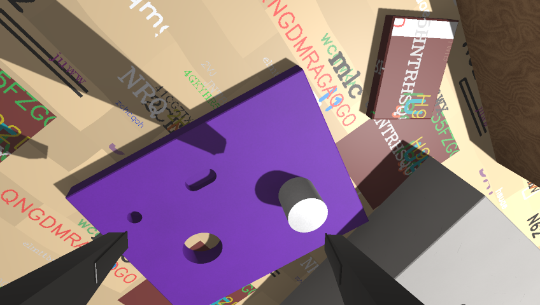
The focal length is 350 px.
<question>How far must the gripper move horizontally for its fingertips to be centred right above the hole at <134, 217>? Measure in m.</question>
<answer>0.046 m</answer>
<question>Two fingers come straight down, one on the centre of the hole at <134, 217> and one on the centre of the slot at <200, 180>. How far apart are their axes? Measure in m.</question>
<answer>0.038 m</answer>
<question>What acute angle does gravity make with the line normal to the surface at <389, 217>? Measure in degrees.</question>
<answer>90 degrees</answer>
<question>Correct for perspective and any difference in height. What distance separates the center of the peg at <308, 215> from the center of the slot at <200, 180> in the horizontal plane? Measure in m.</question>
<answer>0.052 m</answer>
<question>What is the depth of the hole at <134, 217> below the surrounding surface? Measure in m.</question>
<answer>0.007 m</answer>
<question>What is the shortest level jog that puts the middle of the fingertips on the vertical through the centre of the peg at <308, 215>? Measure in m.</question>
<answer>0.044 m</answer>
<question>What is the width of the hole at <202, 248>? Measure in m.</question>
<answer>0.022 m</answer>
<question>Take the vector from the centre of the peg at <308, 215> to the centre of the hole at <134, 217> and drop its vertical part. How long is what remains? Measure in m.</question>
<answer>0.084 m</answer>
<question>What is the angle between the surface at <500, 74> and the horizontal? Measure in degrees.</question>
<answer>90 degrees</answer>
